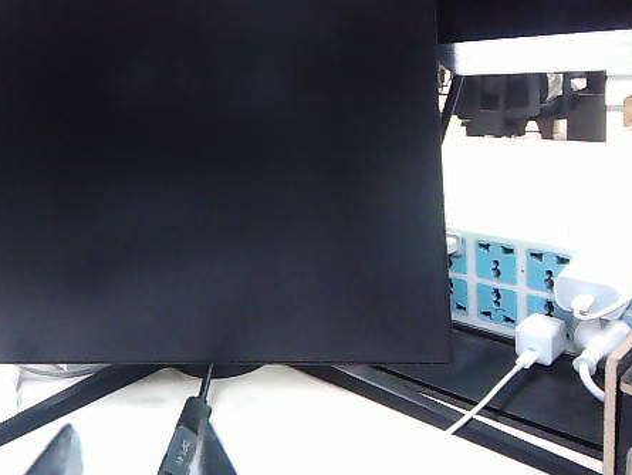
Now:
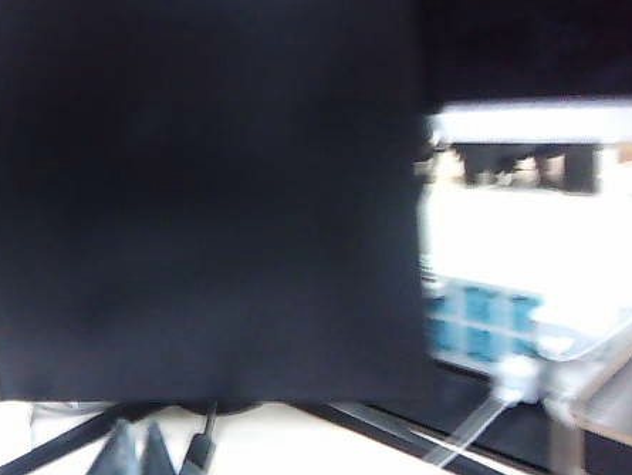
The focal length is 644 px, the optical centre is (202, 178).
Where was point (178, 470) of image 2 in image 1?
[171, 434]
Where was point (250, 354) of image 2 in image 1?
[248, 314]
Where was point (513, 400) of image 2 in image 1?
[528, 361]
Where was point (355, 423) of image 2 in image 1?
[362, 386]
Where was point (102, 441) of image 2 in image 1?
[91, 406]
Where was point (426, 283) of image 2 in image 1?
[445, 239]
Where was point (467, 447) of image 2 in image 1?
[482, 411]
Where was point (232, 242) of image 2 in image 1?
[228, 193]
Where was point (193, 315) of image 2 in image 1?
[187, 272]
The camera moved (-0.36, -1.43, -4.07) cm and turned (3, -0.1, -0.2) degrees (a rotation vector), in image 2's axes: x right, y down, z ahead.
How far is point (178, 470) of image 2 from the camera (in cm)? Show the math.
In image 1: (171, 434)
Lens distortion: small
Corrected for the turn = (171, 434) rotated by (-3, 0.1, 0.2) degrees = (170, 474)
Shift in x = 170 - 178 = -8 px, too small to triangulate
Depth by eye ≈ 50.3 cm
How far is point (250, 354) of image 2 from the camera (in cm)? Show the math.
In image 1: (248, 314)
Lens distortion: small
Corrected for the turn = (248, 314) rotated by (-3, 0.1, 0.2) degrees = (249, 350)
Shift in y = 350 - 354 = -4 px, too small to triangulate
Depth by eye ≈ 48.7 cm
